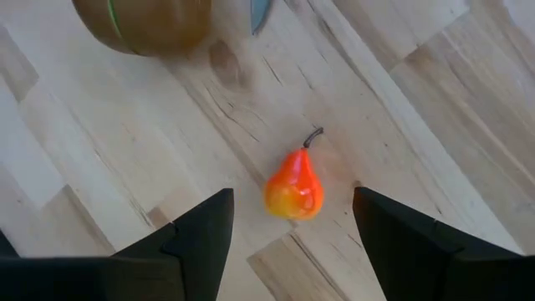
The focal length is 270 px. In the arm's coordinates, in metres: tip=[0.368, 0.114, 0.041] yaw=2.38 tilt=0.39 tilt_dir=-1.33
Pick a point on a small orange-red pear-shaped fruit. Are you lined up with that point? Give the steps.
Small orange-red pear-shaped fruit: pixel (292, 189)
Going straight down, the gripper lands at: (316, 177)
Gap right in the image ~ -0.011 m
Gap up in the image ~ -0.006 m
Image right, in the arm's axes = (cos(yaw), sin(yaw)) = (cos(2.38), sin(2.38)) = (-0.724, 0.690)
Image up, in the arm's axes = (-sin(yaw), cos(yaw)) = (-0.690, -0.724)
Move = gap right * image right + gap up * image up = -0.011 * (-0.724, 0.690) + (-0.006) * (-0.690, -0.724) = (0.012, -0.003) m
Goal = tip + move = (0.368, 0.114) + (0.012, -0.003) = (0.380, 0.111) m
Distance to move = sqrt(0.012**2 + (-0.003)**2) = 0.012 m
Lined up (within 0.02 m)? 0.012 < 0.02, so yes
